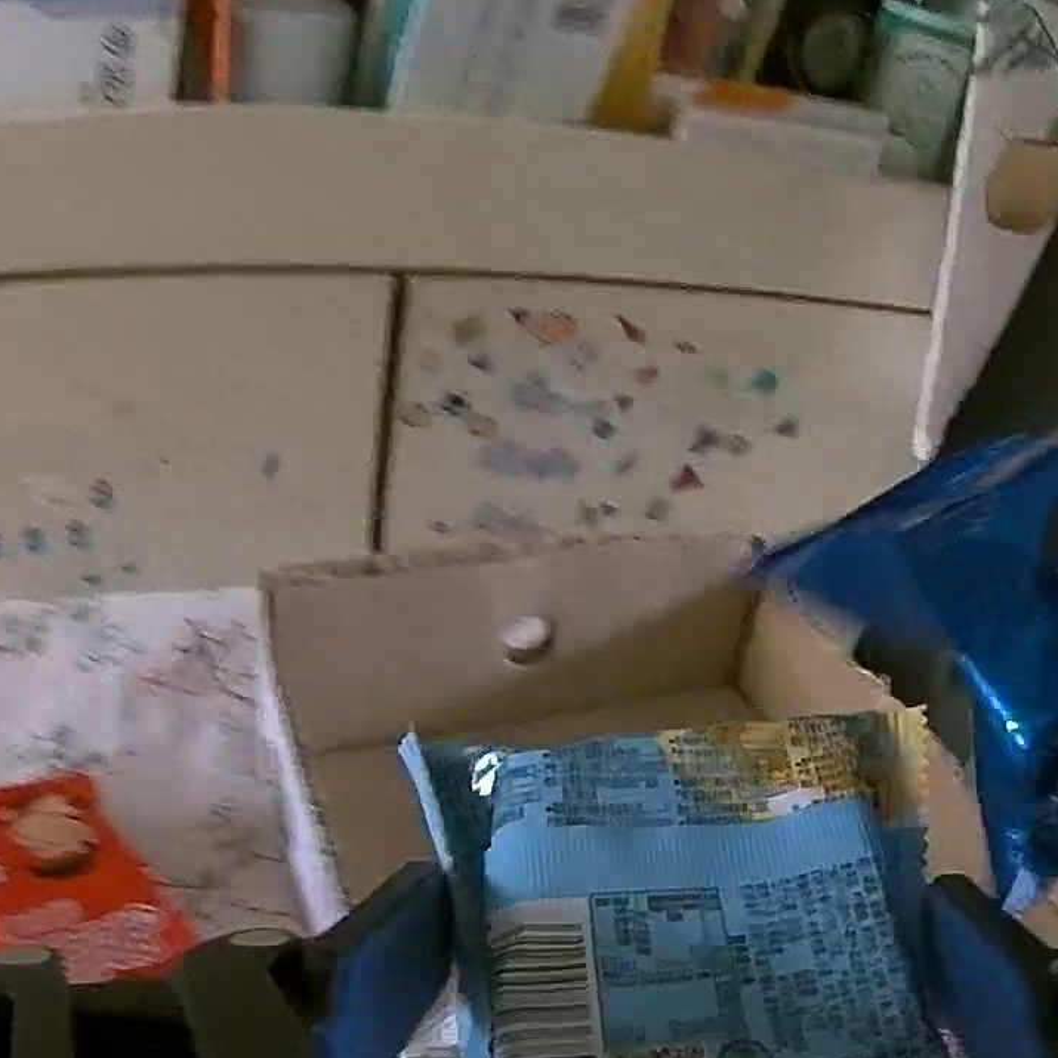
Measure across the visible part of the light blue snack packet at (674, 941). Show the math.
True size ≈ 5.4 cm
Opposite edges: (458, 955), (915, 926)
Size in the image = √((915 − 458)² + (955 − 926)²) = 458 px
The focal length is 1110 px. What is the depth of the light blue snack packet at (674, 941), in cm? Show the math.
Depth = focal length × true size / size in the image = 1110 × 5.4 / 458 = 13.1 cm
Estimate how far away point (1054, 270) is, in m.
0.536
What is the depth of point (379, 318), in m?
0.382
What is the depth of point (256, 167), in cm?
32.9
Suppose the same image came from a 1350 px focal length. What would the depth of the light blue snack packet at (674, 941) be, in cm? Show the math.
Depth = focal length × true size / size in the image = 1350 × 5.4 / 458 = 15.9 cm
